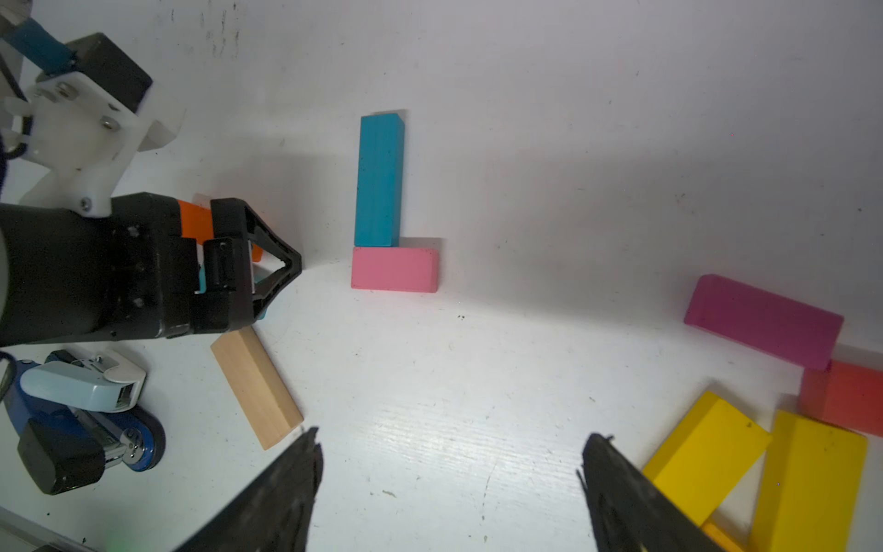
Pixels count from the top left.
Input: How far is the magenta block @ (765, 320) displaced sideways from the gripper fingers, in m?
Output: right by 0.17 metres
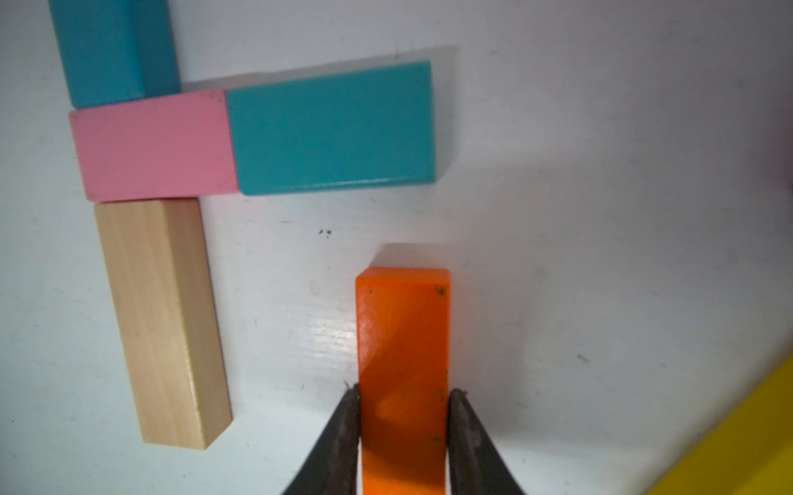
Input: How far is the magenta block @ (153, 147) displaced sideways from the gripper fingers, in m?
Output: left by 0.08 metres
